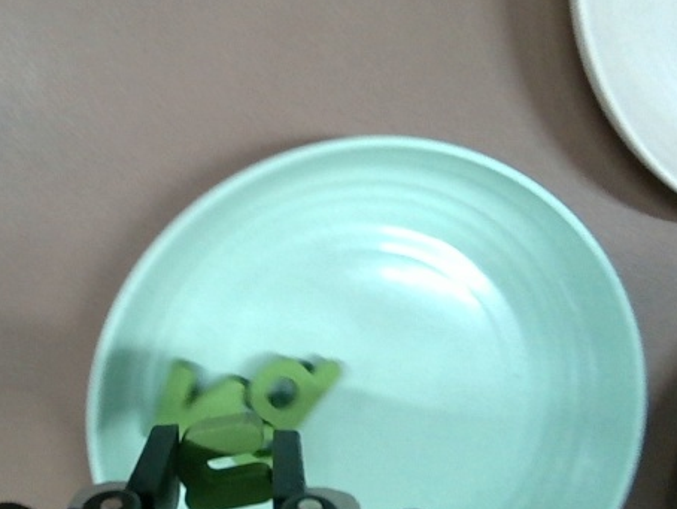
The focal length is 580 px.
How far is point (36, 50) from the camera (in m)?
0.201
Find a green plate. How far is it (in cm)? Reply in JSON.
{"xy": [407, 260], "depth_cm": 21.5}
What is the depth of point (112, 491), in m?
0.121
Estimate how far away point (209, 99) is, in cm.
20.8
